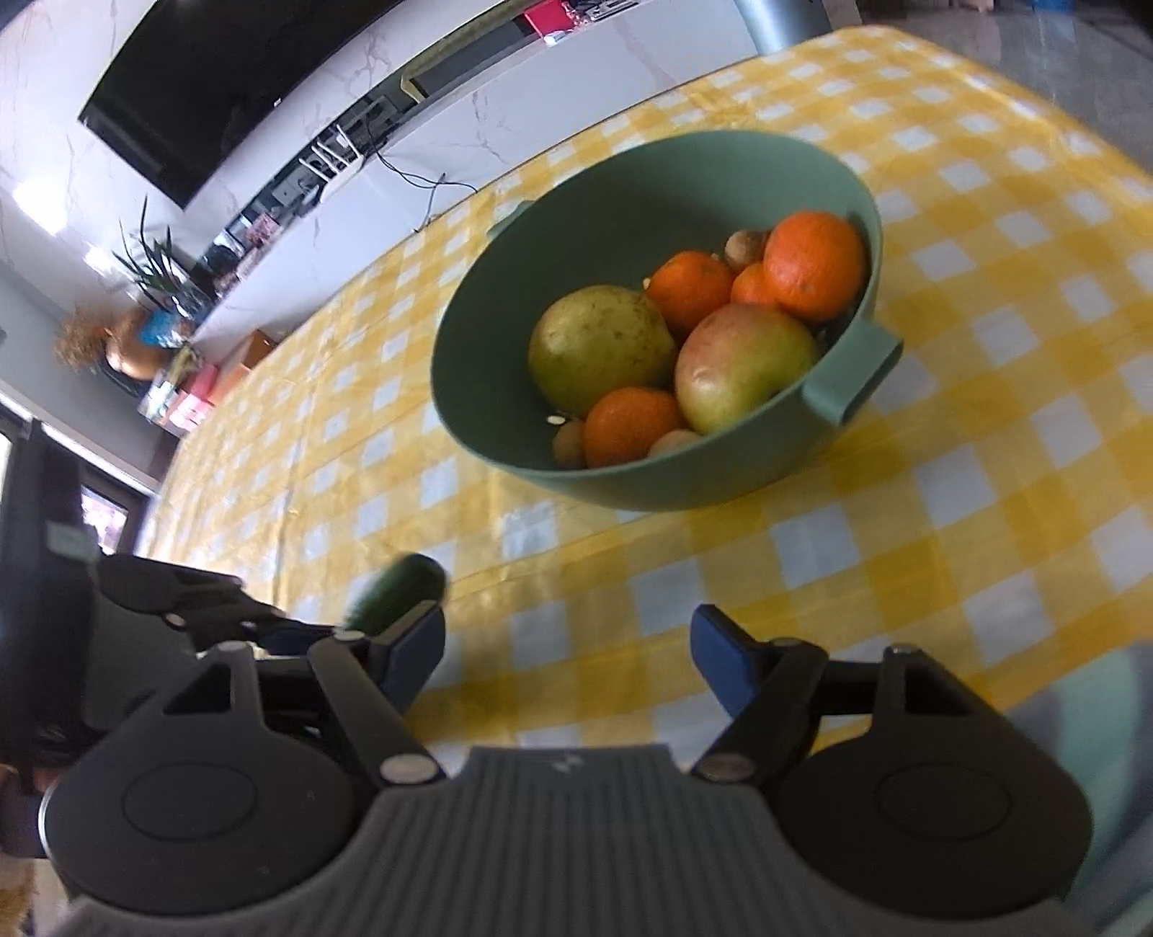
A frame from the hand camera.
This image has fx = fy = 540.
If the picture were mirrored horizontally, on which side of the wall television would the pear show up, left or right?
Left
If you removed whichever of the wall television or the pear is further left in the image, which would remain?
The pear
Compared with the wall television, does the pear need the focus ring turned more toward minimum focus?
Yes
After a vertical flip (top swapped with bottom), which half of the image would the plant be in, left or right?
Left
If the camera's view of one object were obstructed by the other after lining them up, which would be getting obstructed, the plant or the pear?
The plant
